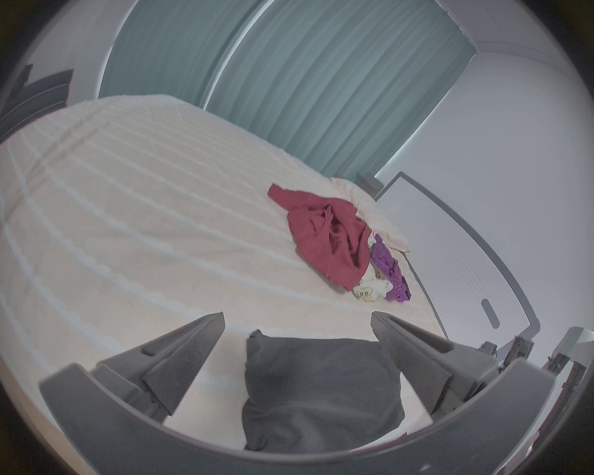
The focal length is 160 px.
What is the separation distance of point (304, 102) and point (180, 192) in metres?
1.37

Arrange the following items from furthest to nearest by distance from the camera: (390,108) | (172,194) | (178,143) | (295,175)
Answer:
1. (390,108)
2. (295,175)
3. (178,143)
4. (172,194)

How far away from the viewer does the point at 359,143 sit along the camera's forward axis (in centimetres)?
138.0

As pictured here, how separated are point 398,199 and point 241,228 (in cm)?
129.4

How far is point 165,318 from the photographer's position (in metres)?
0.15

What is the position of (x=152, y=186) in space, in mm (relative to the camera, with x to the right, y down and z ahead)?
(-297, -106, 252)

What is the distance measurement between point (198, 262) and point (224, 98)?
1548mm

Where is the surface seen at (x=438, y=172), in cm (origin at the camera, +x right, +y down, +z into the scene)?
(106.0, -48.3, 89.8)

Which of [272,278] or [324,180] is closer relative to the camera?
[272,278]

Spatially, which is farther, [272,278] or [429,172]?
[429,172]

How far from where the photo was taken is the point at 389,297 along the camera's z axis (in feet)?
1.51

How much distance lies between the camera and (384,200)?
1298mm

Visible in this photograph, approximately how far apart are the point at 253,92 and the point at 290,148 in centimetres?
60.4

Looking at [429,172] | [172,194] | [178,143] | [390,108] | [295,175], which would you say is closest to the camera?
[172,194]

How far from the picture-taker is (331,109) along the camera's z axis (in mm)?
1151

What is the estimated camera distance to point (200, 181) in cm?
35.2

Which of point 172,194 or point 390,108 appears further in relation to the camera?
point 390,108

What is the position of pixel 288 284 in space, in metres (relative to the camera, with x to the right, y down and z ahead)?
(-0.015, 0.090, 0.298)

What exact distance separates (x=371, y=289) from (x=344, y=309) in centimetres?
9.5

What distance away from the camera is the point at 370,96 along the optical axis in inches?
41.56

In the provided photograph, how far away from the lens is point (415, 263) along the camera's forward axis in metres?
0.85

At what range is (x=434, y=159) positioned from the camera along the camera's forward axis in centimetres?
95.5

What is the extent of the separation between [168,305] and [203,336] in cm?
14.8
